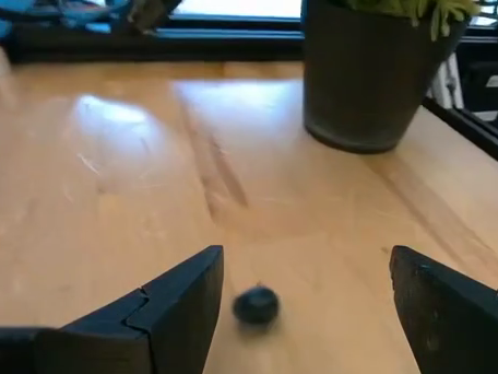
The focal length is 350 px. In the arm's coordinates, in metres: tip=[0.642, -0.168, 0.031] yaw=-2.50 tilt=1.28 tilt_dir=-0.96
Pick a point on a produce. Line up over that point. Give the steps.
Produce: pixel (256, 306)
Spot straight below the gripper: (298, 316)
Offset right in the picture ≈ -0.016 m
Offset up in the picture ≈ -0.003 m
Picture right, in the arm's axes = (cos(yaw), sin(yaw)) = (cos(-2.50), sin(-2.50)) = (-0.801, -0.598)
Picture up, in the arm's axes = (-sin(yaw), cos(yaw)) = (0.598, -0.801)
Move = offset right × picture right + offset up × picture up = -0.016 × (-0.801, -0.598) + (-0.003) × (0.598, -0.801) = (0.011, 0.012) m
New position = tip + move = (0.642, -0.168) + (0.011, 0.012) = (0.653, -0.156) m
Distance to move = √(0.011² + 0.012²) = 0.016 m
Lined up before the move (within 0.02 m)? 0.016 < 0.02, so yes
